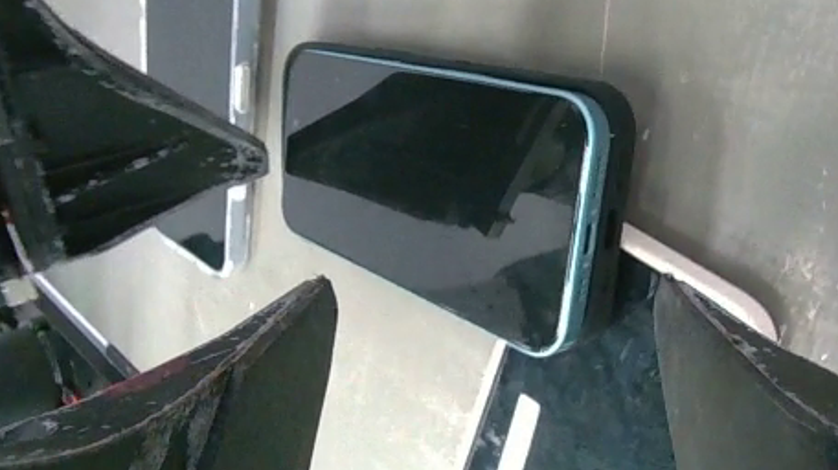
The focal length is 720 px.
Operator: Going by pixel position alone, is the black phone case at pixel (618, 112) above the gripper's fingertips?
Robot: Yes.
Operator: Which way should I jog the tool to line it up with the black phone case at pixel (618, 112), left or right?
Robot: From the hand's current position, the black phone case at pixel (618, 112) is to the right.
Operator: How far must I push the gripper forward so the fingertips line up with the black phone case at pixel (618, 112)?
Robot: Looking down the gripper's axis, the fingertips are behind the black phone case at pixel (618, 112) by 0.056 meters.
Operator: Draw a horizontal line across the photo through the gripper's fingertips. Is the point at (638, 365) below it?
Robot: Yes.
